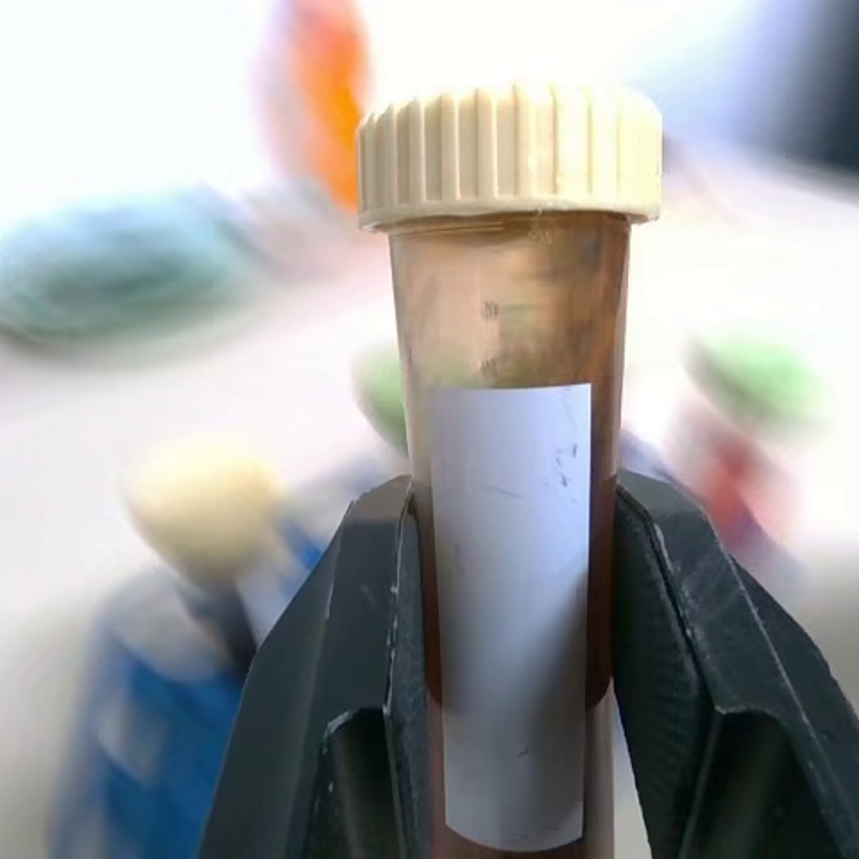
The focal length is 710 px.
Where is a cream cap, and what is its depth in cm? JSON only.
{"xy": [523, 147], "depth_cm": 6.5}
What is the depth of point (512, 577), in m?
0.077
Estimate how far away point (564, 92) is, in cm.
6.5
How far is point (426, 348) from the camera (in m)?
0.077
